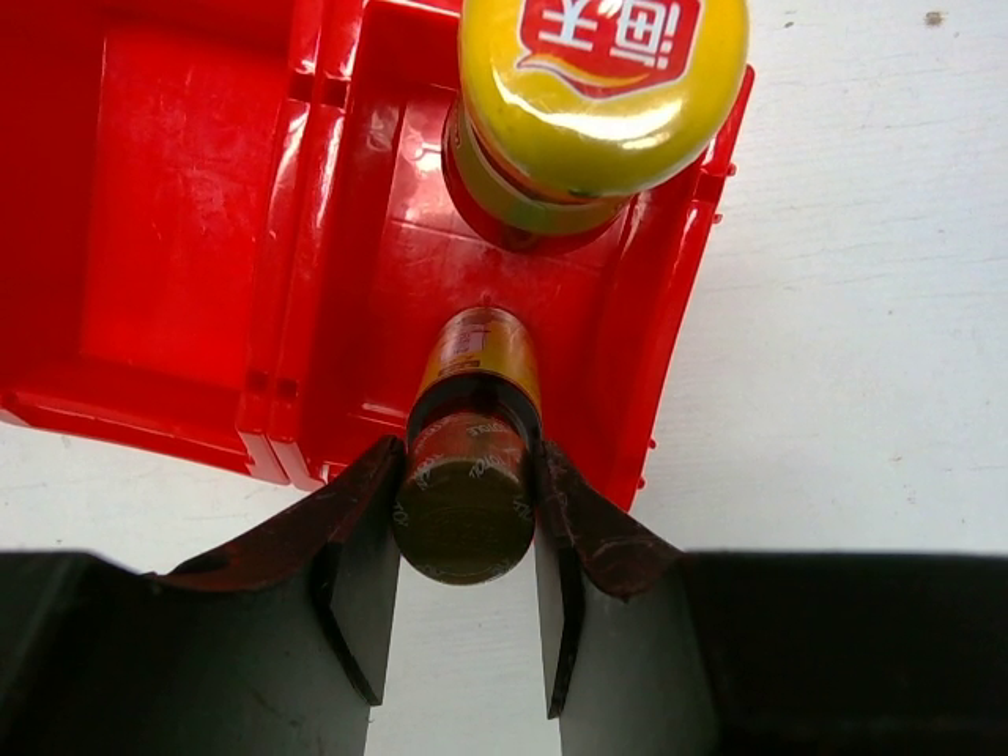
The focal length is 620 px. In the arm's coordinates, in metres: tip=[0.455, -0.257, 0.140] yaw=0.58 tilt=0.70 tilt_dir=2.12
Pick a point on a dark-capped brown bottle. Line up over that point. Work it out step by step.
Dark-capped brown bottle: at (468, 481)
Going straight down, the gripper lands at: (469, 453)
Error right in the image ≈ 0.001 m
Error up in the image ≈ 0.003 m
Image right, in the arm's axes = (cos(yaw), sin(yaw)) = (cos(0.58), sin(0.58)) = (0.836, 0.548)
Image up, in the arm's axes = (-sin(yaw), cos(yaw)) = (-0.548, 0.836)
Move = error right × image right + error up × image up = 0.001 × (0.836, 0.548) + 0.003 × (-0.548, 0.836) = (-0.001, 0.003) m
Goal = tip + move = (0.455, -0.257) + (-0.001, 0.003) = (0.454, -0.254) m
Length of the move = √((-0.001)² + 0.003²) = 0.003 m
Lined up before moving (within 0.02 m)? 0.003 < 0.02, so yes
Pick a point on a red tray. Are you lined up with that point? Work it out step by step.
Red tray: at (191, 237)
Going straight down, the gripper lands at: (469, 453)
Error right in the image ≈ -0.119 m
Error up in the image ≈ 0.057 m
Image right, in the arm's axes = (cos(yaw), sin(yaw)) = (cos(0.58), sin(0.58)) = (0.836, 0.548)
Image up, in the arm's axes = (-sin(yaw), cos(yaw)) = (-0.548, 0.836)
Move = error right × image right + error up × image up = -0.119 × (0.836, 0.548) + 0.057 × (-0.548, 0.836) = (-0.131, -0.018) m
Goal = tip + move = (0.455, -0.257) + (-0.131, -0.018) = (0.324, -0.275) m
Length of the move = √((-0.131)² + (-0.018)²) = 0.132 m
Lined up (within 0.02 m)? 0.132 ≥ 0.02, so no
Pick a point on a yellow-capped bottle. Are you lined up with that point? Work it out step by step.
Yellow-capped bottle: at (602, 81)
Going straight down, the gripper lands at: (469, 453)
Error right in the image ≈ 0.017 m
Error up in the image ≈ 0.064 m
Image right, in the arm's axes = (cos(yaw), sin(yaw)) = (cos(0.58), sin(0.58)) = (0.836, 0.548)
Image up, in the arm's axes = (-sin(yaw), cos(yaw)) = (-0.548, 0.836)
Move = error right × image right + error up × image up = 0.017 × (0.836, 0.548) + 0.064 × (-0.548, 0.836) = (-0.021, 0.063) m
Goal = tip + move = (0.455, -0.257) + (-0.021, 0.063) = (0.434, -0.194) m
Length of the move = √((-0.021)² + 0.063²) = 0.066 m
Lined up (within 0.02 m)? 0.066 ≥ 0.02, so no
